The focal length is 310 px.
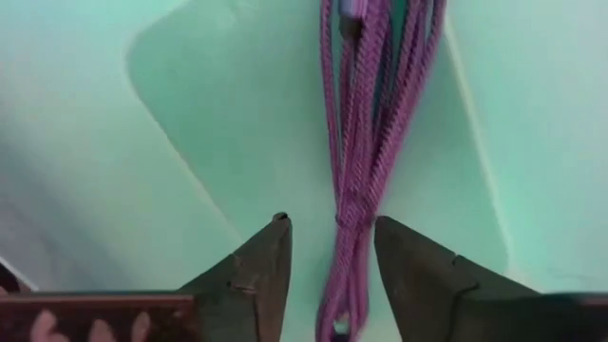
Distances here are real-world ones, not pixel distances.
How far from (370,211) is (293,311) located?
0.275ft

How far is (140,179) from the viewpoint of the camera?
0.445 ft

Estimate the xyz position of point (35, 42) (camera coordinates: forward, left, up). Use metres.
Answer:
(0.111, 0.099, 0.048)

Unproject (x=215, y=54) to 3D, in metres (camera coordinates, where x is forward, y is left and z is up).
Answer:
(0.110, 0.033, 0.043)

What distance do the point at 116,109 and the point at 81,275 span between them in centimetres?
10.3

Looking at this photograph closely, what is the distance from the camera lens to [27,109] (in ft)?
0.406

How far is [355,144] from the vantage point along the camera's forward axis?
0.356 feet

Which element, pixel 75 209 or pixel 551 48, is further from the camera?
pixel 75 209

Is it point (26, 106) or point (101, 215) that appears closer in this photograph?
point (26, 106)

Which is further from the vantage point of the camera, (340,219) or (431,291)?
(340,219)

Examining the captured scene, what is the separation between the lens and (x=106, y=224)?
0.487 ft

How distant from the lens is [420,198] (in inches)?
5.22

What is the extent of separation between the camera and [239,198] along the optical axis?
0.137 m

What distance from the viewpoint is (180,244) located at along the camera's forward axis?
0.152 metres

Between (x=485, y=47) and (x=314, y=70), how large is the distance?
0.059 m

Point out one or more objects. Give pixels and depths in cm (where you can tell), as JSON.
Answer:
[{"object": "bin", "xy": [219, 124], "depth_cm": 12.2}, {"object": "purple braided cable", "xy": [366, 124]}]

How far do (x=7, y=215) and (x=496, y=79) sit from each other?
0.723ft

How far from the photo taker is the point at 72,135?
128 mm
